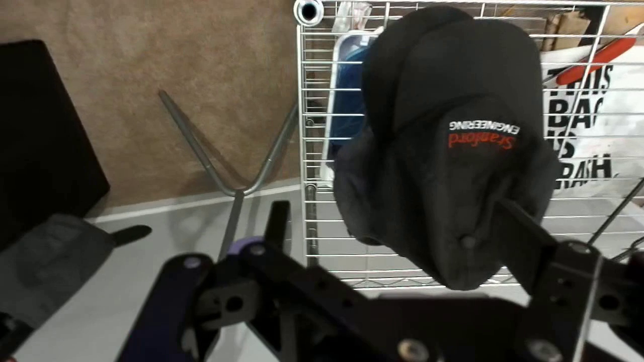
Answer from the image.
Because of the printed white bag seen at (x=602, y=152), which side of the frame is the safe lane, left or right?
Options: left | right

left

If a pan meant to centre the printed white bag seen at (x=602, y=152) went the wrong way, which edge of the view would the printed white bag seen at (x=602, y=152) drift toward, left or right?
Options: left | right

right

